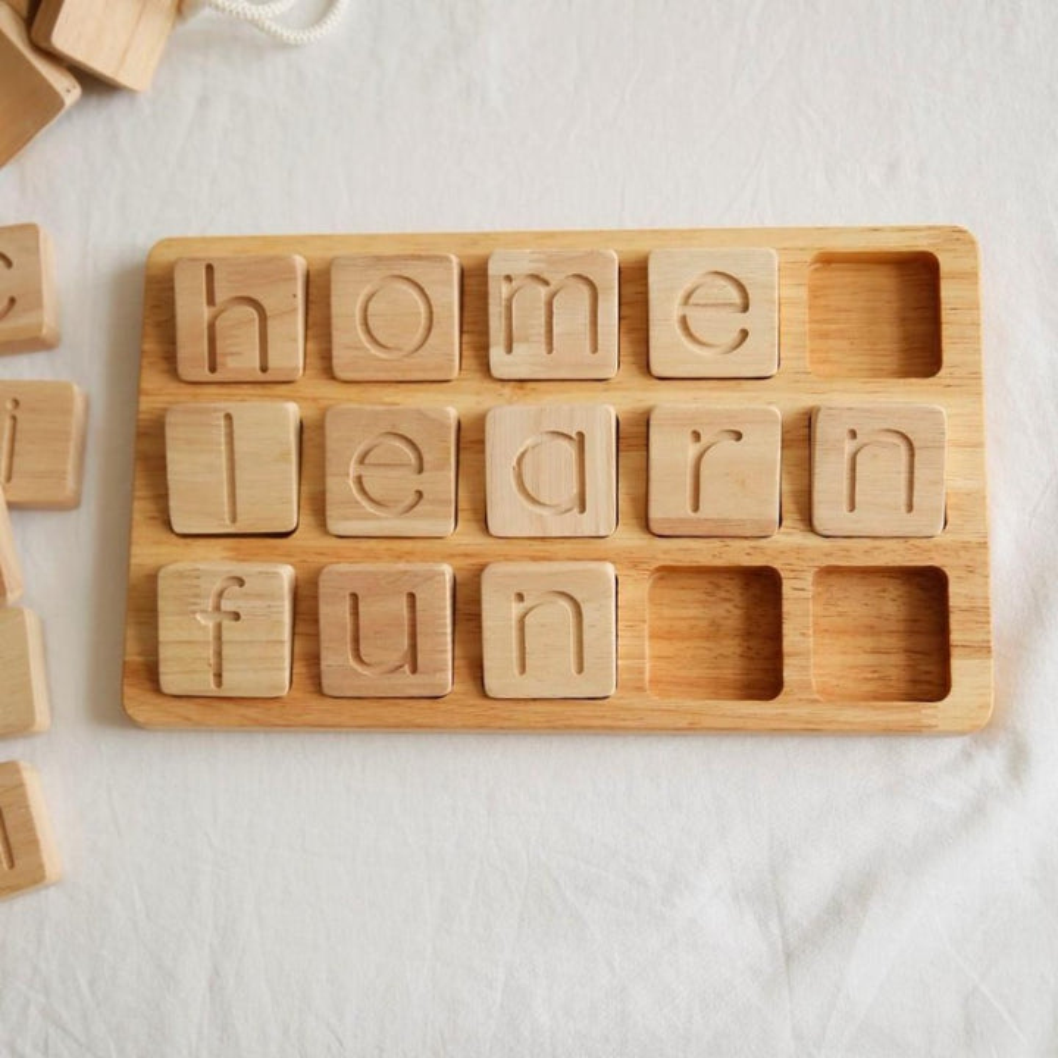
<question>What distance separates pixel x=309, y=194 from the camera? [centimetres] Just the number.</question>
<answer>58.6</answer>
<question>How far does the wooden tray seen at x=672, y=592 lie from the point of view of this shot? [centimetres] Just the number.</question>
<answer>56.8</answer>
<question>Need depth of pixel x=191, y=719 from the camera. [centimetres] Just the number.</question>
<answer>56.1</answer>
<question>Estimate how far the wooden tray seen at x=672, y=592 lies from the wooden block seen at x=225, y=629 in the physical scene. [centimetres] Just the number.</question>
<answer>13.5</answer>
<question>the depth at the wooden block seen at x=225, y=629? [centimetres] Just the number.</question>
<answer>55.9</answer>
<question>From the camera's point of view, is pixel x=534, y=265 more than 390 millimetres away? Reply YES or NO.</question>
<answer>YES</answer>
